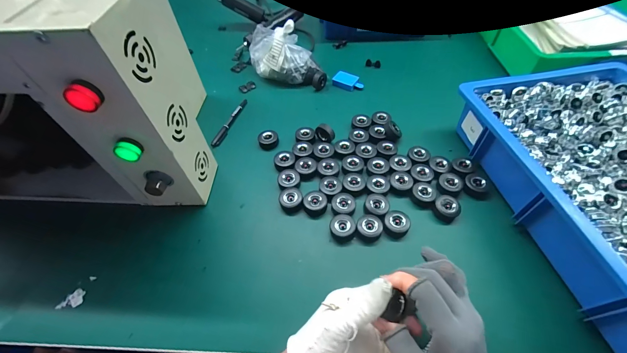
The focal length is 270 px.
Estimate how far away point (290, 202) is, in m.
0.43
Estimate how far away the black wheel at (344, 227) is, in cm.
40.8
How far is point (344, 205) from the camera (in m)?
0.42
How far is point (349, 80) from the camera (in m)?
0.62
